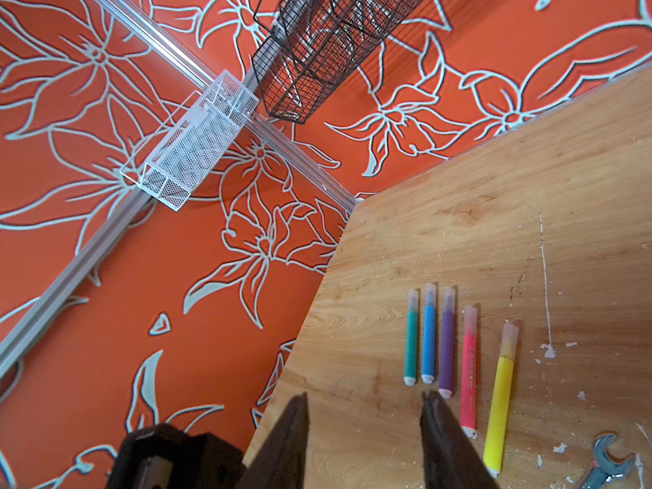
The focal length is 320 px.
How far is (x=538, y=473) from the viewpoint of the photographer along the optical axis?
25.8cm

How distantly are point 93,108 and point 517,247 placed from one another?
81.0cm

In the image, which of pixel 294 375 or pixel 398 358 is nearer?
pixel 398 358

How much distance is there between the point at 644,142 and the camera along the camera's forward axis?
31.1cm

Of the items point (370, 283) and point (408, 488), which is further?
point (370, 283)

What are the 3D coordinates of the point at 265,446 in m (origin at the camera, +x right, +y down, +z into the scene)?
(-0.013, 0.042, 0.077)

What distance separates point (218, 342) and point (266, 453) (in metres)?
0.711

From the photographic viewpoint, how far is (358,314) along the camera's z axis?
23.96 inches

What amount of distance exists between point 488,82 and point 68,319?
818 millimetres

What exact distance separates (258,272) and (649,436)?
71.2 cm

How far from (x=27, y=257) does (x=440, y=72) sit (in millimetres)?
765

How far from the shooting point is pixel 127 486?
0.121 meters

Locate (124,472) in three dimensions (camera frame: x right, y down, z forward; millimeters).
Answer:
(-66, 71, 122)

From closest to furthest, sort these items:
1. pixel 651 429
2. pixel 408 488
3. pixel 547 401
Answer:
pixel 651 429 → pixel 547 401 → pixel 408 488

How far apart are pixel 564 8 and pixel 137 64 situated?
0.817 m

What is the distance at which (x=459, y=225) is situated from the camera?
501 millimetres

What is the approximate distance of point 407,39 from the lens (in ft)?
1.688

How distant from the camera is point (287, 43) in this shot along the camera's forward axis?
59.8 centimetres

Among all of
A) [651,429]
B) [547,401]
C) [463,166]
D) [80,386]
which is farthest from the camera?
[80,386]

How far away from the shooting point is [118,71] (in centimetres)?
72.4

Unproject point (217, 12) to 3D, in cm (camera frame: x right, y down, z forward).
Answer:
(-20.9, -43.0, 64.2)

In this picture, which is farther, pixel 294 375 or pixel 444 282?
pixel 294 375

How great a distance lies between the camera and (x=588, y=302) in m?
0.286
